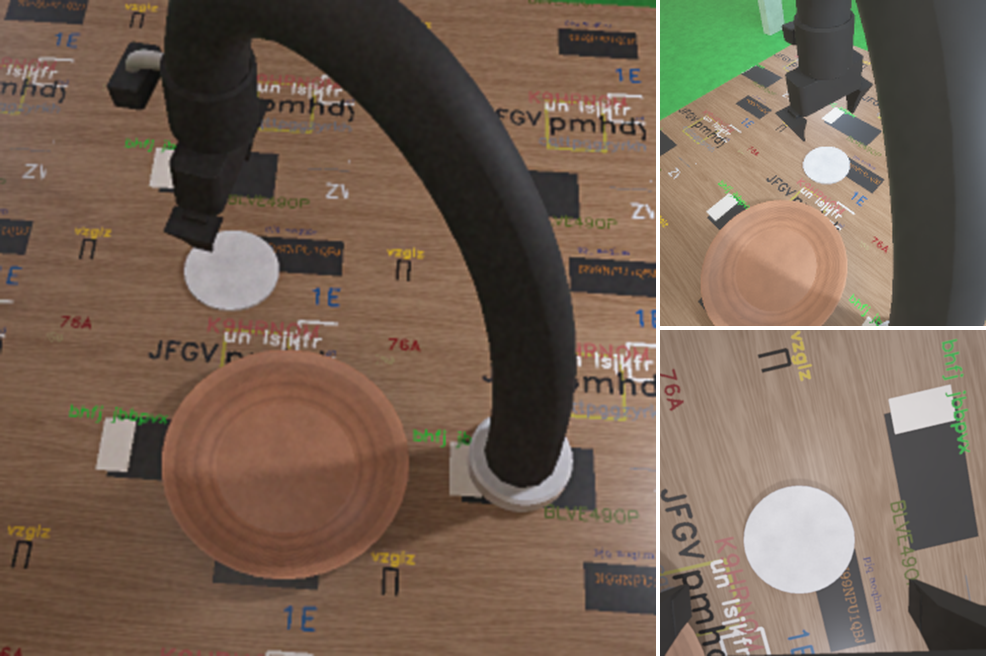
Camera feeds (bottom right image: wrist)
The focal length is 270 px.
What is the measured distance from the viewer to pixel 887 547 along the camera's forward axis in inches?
9.16

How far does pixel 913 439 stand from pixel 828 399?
76 mm

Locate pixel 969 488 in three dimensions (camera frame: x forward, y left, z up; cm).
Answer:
(22.9, -12.1, 0.4)

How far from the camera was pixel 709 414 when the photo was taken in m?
0.21

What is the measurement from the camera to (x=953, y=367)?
0.22 meters

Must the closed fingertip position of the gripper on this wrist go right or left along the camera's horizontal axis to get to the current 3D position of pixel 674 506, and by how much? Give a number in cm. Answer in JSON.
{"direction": "left", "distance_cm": 11.1}

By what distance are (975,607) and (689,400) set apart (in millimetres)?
226

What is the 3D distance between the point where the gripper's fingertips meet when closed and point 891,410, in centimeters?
16.1

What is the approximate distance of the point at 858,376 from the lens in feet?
0.70

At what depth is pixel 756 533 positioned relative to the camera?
0.732 feet

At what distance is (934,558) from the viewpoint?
0.772 ft

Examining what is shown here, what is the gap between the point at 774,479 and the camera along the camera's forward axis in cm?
22.2

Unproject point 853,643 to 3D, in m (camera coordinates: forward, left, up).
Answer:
(0.243, -0.027, -0.134)

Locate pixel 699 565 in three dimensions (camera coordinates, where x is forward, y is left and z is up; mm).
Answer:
(229, 105, -61)

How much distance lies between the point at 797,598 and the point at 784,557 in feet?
0.13

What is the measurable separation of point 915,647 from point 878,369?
240 mm

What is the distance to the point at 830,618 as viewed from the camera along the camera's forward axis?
239 mm

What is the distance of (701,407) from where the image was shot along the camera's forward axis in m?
0.21

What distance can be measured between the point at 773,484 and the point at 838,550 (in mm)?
76

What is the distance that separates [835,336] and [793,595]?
214 millimetres
